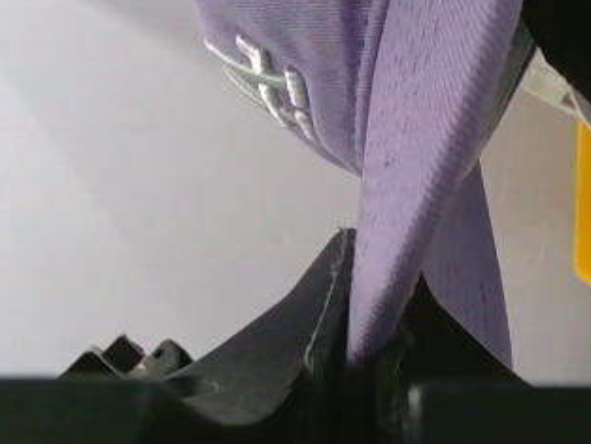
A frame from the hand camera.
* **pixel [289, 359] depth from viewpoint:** 85 millimetres
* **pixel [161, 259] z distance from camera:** 1007 millimetres
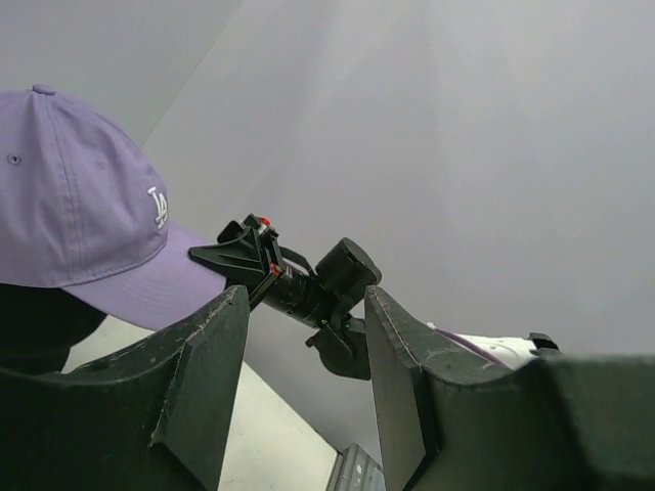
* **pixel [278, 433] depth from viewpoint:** 698 millimetres
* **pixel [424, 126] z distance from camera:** 699 millimetres
